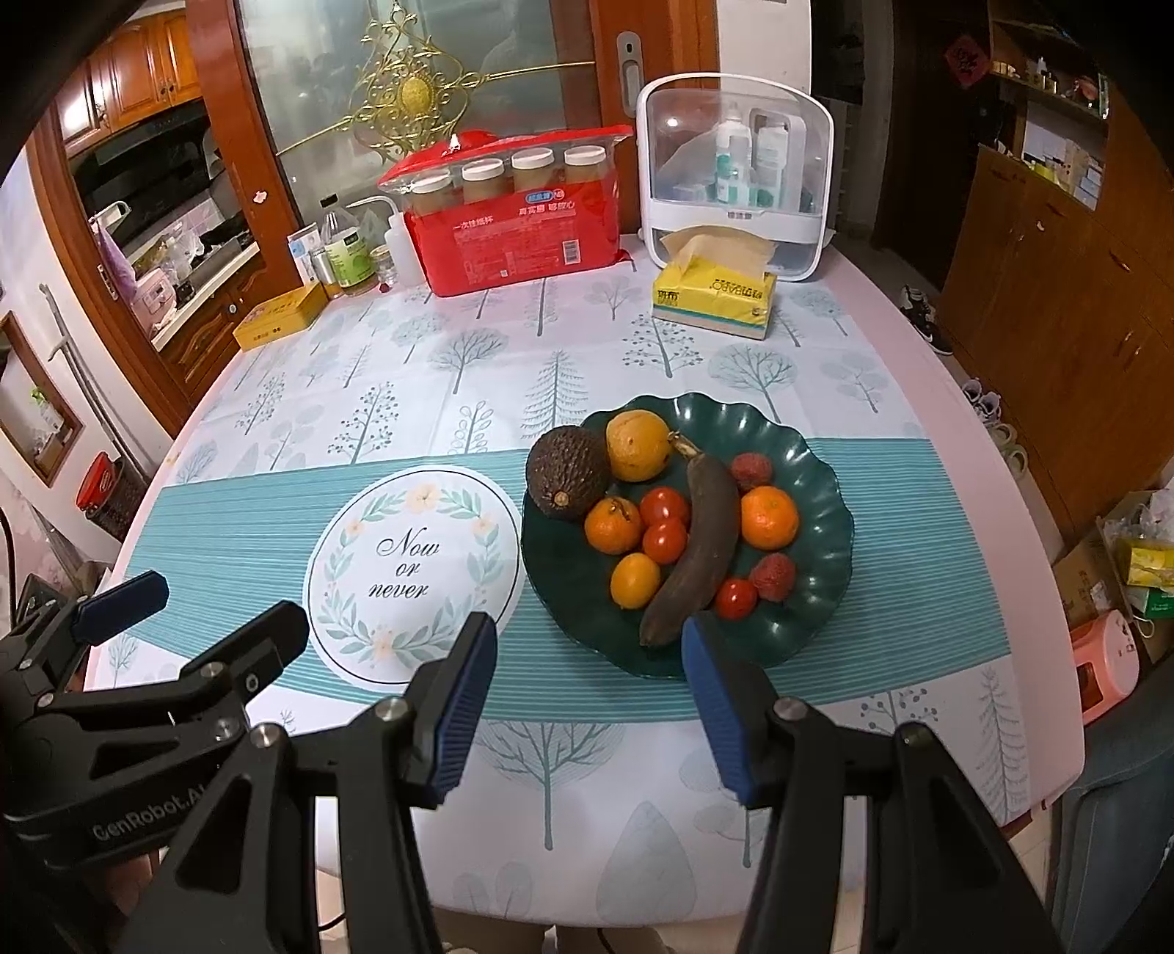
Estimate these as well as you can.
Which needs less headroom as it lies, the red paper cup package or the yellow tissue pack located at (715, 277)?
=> The yellow tissue pack.
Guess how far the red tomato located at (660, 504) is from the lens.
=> Approx. 303 mm.
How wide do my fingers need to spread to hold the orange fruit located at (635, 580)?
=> Approx. 29 mm.
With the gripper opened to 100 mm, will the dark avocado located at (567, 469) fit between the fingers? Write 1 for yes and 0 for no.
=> 1
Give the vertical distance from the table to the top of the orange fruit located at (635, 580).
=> Approx. 32 mm.
